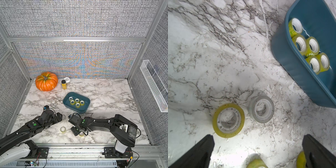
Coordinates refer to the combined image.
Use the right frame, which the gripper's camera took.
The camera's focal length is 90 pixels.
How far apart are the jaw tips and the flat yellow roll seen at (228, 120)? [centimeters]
7.7
